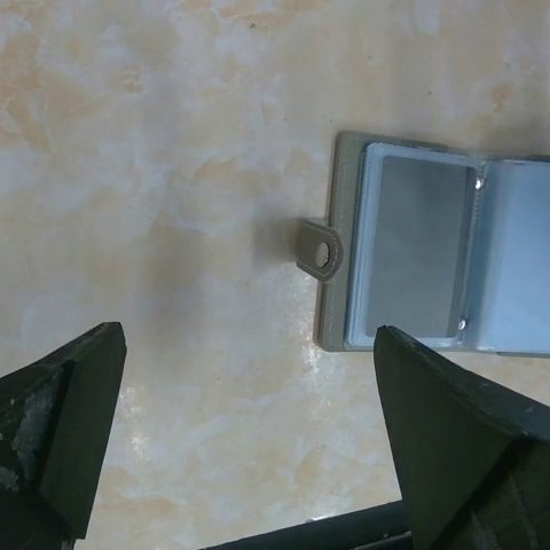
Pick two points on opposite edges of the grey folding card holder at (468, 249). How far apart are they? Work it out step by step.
True span ≈ 9.9 cm
Opposite edges: (454, 350), (475, 154)
Span in the image = √((475 - 454)² + (350 - 154)²) = 197 px
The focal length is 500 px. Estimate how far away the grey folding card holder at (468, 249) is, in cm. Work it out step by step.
Depth = focal length · true span / span in the image = 500 · 9.9 / 197 = 25.1 cm
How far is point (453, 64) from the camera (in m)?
0.24
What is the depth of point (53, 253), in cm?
20.5
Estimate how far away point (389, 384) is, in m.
0.13
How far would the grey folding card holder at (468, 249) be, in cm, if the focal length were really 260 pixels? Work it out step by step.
Depth = focal length · true span / span in the image = 260 · 9.9 / 197 = 13.1 cm
